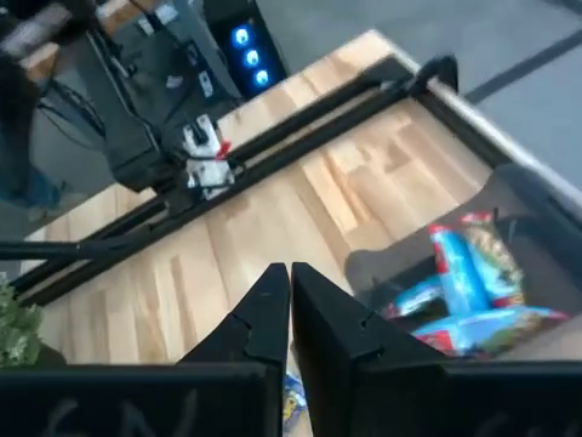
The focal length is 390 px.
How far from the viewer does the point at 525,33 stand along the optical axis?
1683mm

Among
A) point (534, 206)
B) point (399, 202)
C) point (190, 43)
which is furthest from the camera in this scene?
point (190, 43)

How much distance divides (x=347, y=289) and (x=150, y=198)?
35.6cm

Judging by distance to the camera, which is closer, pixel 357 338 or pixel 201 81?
pixel 357 338

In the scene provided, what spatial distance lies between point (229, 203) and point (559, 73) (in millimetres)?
1514

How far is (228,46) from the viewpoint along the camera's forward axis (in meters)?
1.782

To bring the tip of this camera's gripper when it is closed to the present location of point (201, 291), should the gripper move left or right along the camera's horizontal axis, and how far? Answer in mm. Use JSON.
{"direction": "left", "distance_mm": 121}

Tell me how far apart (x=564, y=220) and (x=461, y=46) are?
5.485 feet

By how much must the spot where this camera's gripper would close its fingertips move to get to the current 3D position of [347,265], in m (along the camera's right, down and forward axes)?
(0.063, 0.037, 0.359)

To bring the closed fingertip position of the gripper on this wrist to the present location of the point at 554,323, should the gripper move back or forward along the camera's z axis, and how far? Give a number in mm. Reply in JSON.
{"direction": "forward", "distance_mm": 198}

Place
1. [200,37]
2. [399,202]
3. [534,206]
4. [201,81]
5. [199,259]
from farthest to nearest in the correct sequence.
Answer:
[201,81] > [200,37] > [199,259] > [399,202] > [534,206]

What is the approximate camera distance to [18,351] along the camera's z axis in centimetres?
40.1

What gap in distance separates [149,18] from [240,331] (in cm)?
318.1

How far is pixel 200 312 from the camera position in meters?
0.503

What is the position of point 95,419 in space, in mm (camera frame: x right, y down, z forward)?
(-17, 18, 33)

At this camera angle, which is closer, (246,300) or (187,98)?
(246,300)

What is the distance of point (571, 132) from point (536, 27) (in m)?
0.580

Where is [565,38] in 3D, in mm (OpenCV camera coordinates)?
(1053, -694, 1597)

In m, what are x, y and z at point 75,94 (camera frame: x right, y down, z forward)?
(-0.840, -0.485, 1.461)

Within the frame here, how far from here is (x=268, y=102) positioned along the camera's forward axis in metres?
0.681

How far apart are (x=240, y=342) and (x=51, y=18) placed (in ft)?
0.901

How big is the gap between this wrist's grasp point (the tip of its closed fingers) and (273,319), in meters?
0.038

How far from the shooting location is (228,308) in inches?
19.38

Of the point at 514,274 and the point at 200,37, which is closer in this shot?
the point at 514,274

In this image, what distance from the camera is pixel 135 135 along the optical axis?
0.482 meters

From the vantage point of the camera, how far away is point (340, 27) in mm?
2174

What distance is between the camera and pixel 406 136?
0.540 meters
